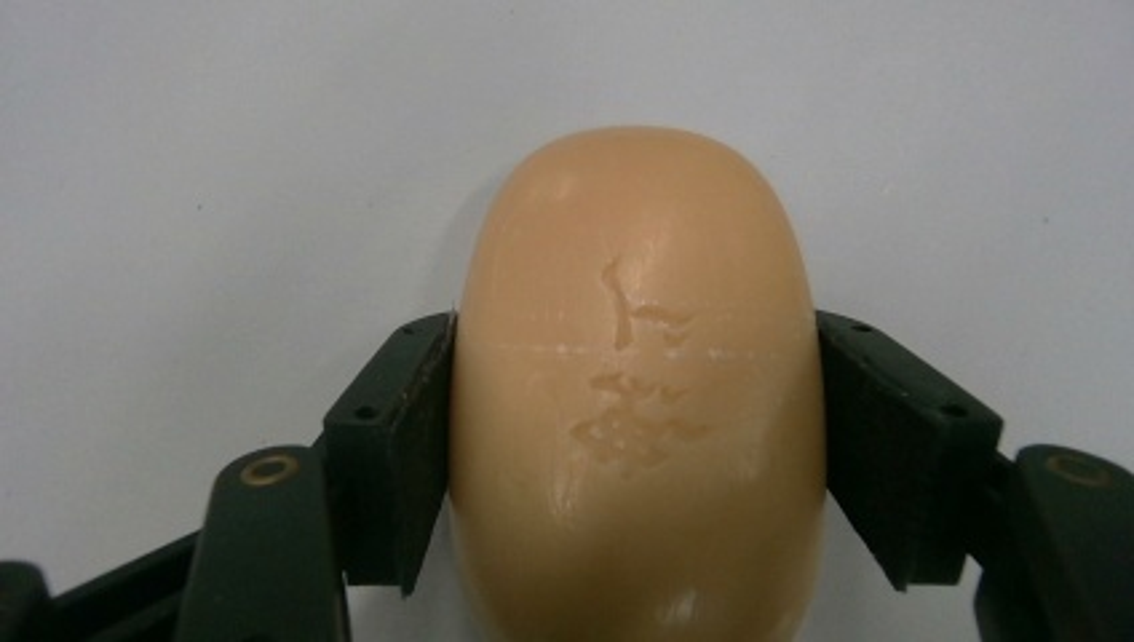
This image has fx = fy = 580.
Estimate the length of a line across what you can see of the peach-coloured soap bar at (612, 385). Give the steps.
Actual size ≈ 5.2 cm
Endpoints: (456, 385), (819, 385)
Size in pixels = 819 - 456 = 363 px
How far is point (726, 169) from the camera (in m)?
0.089
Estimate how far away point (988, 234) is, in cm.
11.3
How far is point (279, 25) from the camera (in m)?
0.133
